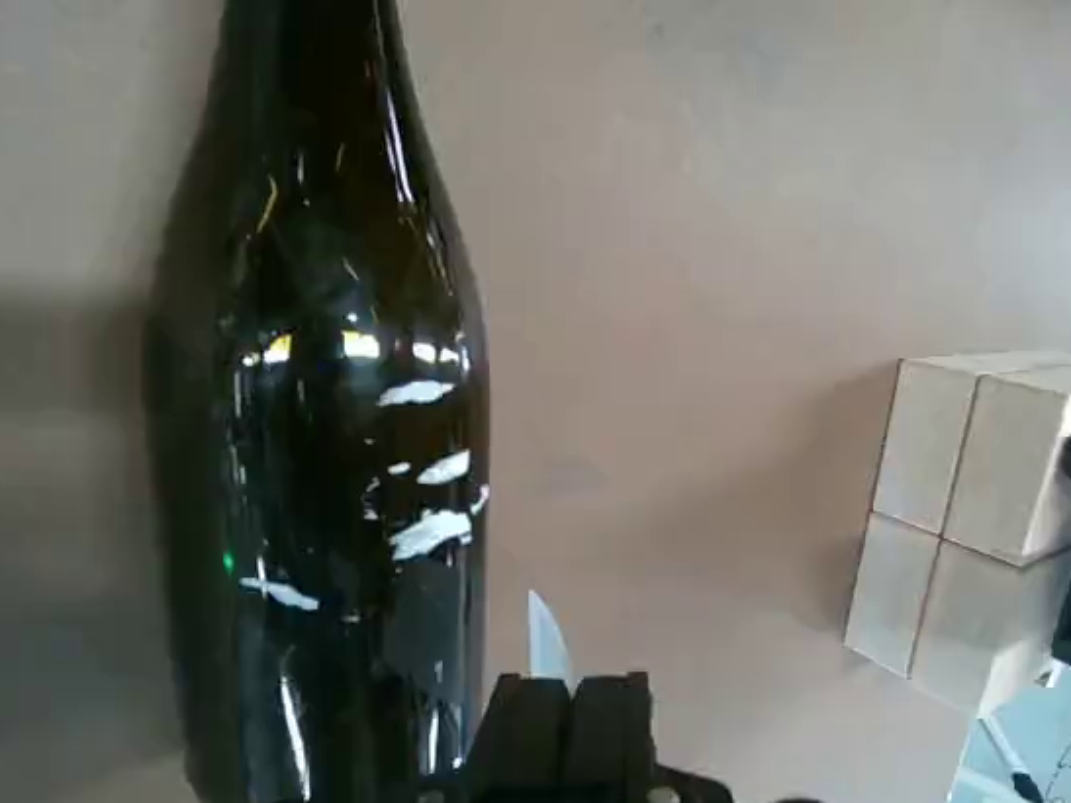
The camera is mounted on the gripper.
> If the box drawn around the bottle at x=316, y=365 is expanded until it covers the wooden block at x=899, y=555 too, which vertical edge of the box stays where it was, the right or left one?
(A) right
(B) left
(B) left
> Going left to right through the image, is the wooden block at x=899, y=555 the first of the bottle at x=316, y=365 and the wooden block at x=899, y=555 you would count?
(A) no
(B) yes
(A) no
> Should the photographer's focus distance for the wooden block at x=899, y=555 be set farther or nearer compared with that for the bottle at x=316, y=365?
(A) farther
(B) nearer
(A) farther
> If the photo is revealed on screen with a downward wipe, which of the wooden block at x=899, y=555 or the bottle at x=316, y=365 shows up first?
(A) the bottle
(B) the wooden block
(A) the bottle
